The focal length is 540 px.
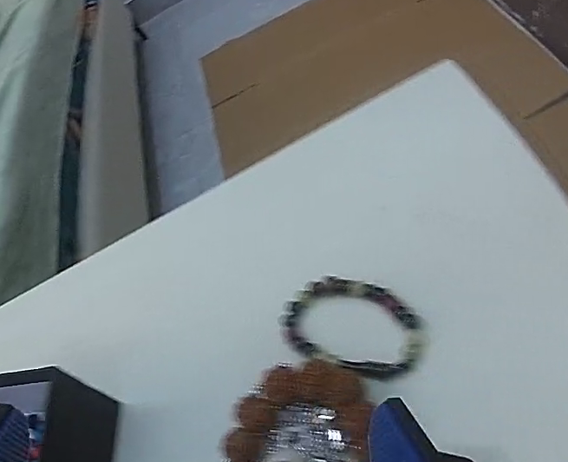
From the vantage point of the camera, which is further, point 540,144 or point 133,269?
point 540,144

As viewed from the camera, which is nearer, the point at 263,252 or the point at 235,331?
the point at 235,331

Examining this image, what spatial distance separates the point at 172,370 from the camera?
29.9cm

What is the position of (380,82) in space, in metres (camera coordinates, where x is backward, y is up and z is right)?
(-1.037, 0.295, 0.199)

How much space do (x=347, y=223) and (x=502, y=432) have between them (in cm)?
14.6

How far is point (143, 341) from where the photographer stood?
32.1cm

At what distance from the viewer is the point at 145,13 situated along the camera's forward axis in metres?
1.71

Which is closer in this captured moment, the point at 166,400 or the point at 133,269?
the point at 166,400

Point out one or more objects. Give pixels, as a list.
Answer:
- dark-and-pale bead ring [358, 323]

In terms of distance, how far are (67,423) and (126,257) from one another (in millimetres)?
145

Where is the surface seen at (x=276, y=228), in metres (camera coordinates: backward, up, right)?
(-0.325, 0.001, -0.005)

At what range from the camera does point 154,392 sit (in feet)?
0.97

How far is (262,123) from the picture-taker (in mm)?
1128

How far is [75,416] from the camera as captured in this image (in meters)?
0.26

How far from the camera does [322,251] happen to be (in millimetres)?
301

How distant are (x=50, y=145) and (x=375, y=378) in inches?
25.56

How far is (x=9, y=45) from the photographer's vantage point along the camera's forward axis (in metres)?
0.88

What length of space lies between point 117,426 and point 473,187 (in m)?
0.24
